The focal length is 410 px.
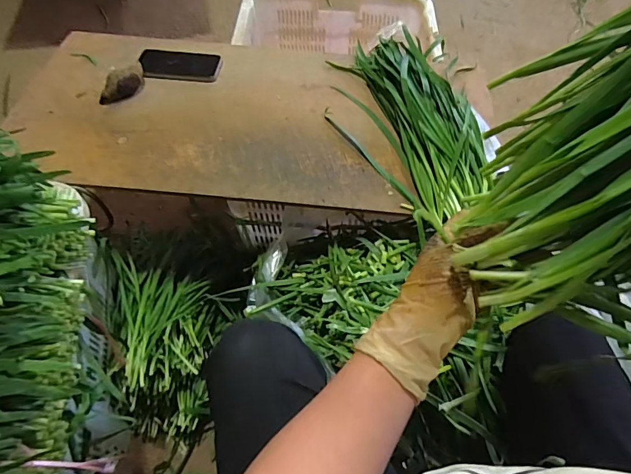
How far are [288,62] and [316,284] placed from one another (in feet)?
1.55

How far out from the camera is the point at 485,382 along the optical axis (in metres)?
0.51

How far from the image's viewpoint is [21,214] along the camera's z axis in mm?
442

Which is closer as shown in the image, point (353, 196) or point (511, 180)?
point (511, 180)

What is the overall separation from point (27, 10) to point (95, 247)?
1.30 metres

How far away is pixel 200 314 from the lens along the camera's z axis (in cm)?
81.3

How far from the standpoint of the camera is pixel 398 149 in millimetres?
725

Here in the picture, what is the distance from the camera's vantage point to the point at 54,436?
1.428 ft

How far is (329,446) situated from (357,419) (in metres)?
0.03

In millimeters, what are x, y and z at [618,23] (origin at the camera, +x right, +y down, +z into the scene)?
(236, -166, 310)

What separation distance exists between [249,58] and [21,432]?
28.86 inches

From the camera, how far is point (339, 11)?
108.8 centimetres

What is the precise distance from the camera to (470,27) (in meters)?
1.55

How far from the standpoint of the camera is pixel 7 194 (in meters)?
0.41

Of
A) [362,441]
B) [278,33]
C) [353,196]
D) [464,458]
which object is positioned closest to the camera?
[362,441]

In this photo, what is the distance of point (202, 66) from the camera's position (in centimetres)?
83.5

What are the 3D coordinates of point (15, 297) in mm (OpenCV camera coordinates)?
(-280, 57, 401)

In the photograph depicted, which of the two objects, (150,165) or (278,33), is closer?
(150,165)

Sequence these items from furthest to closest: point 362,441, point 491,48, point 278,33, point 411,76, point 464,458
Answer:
1. point 491,48
2. point 278,33
3. point 411,76
4. point 464,458
5. point 362,441

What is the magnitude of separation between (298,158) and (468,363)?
418mm

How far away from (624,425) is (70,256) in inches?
25.88

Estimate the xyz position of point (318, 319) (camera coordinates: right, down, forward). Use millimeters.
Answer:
(5, 123, 615)

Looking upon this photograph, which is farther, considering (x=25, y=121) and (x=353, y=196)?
(x=25, y=121)
